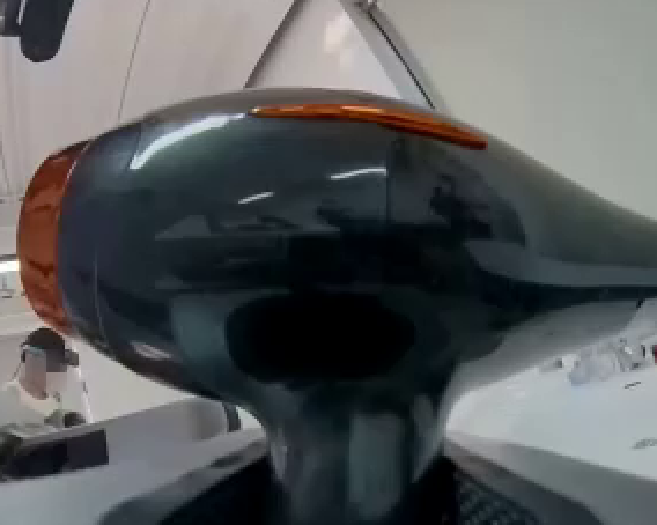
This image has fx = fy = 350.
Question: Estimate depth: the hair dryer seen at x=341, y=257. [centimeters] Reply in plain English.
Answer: About 6.5 centimeters from the camera.

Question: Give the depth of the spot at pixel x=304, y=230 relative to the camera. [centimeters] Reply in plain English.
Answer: I'd estimate 6.5 centimeters.

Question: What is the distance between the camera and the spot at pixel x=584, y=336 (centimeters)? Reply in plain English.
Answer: Looks like 7.7 centimeters.

